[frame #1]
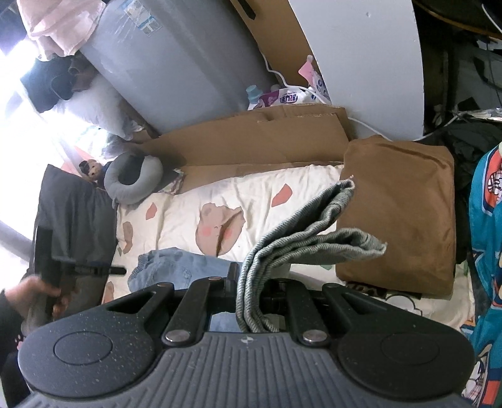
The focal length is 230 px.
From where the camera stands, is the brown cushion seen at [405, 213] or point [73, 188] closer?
the brown cushion seen at [405, 213]
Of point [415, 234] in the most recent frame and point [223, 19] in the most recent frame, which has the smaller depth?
point [415, 234] in the most recent frame
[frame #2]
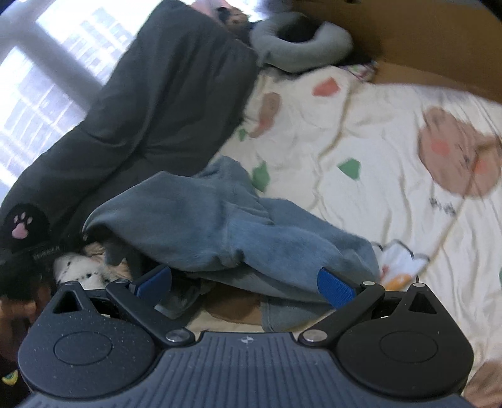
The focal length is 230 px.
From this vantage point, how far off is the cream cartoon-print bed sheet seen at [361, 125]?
approx. 16.8 inches
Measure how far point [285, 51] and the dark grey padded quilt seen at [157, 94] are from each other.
approx. 14.3 inches
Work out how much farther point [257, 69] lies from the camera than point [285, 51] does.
approx. 4.2 inches
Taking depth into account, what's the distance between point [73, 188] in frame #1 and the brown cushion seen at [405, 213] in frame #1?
approx. 48.5 inches
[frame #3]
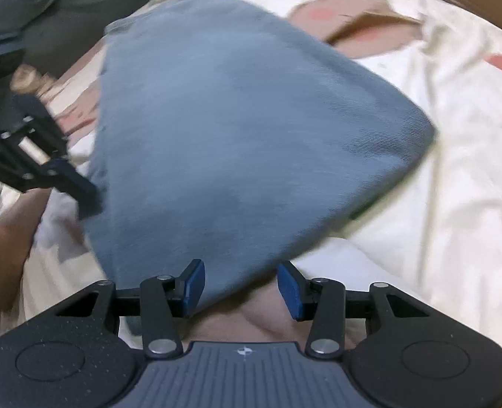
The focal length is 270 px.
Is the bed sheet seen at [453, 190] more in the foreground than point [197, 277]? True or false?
false
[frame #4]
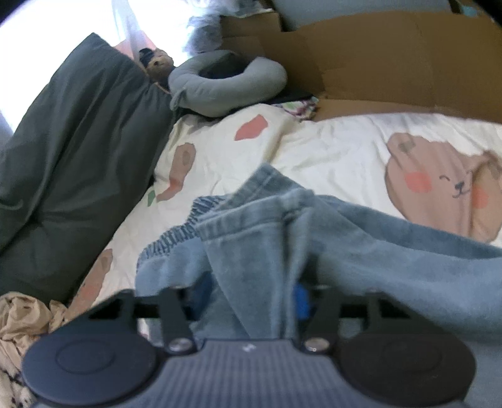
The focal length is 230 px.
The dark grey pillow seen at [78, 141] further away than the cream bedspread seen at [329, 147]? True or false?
true
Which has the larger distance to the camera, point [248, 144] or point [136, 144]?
point [136, 144]
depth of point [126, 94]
approx. 18.4 inches
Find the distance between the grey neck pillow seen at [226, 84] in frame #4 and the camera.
approx. 17.3 inches
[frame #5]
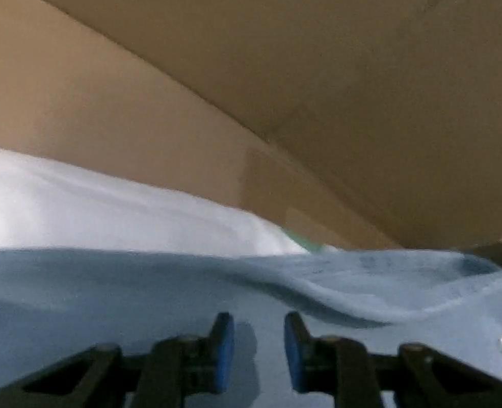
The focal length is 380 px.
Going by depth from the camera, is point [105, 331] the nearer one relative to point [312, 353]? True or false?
false
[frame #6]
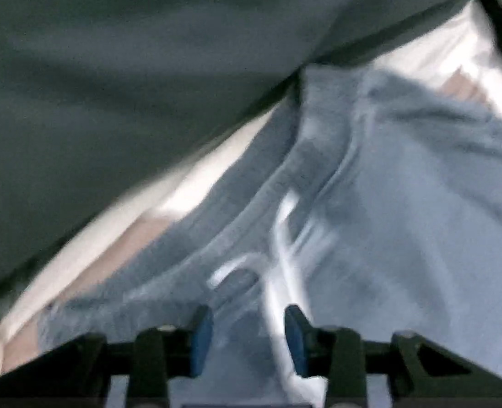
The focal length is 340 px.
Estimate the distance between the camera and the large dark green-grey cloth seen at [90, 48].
approx. 5.8 inches
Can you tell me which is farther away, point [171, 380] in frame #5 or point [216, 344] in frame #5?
point [216, 344] in frame #5
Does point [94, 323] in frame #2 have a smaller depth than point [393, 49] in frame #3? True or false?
true
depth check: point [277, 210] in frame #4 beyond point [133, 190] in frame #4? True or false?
false
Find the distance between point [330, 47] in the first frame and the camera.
approx. 14.6 inches
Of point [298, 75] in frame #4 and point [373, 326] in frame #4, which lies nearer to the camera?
point [373, 326] in frame #4
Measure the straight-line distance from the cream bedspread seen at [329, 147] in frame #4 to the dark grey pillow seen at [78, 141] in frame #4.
approx. 21.0 inches
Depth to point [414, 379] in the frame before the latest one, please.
approx. 2.9 inches
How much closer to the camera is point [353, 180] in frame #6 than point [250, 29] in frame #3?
1.7 inches
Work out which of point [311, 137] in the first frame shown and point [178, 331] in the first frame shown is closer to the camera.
point [178, 331] in the first frame shown
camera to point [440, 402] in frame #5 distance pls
approx. 2.5 inches
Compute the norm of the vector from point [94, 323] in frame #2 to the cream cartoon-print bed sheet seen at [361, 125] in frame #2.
approx. 20.3 inches
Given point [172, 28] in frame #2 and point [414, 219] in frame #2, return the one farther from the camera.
point [172, 28] in frame #2
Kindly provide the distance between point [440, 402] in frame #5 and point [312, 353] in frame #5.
approx. 1.7 inches
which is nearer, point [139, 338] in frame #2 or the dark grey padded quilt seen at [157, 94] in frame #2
point [139, 338] in frame #2
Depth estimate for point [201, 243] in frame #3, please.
approx. 7.8 inches
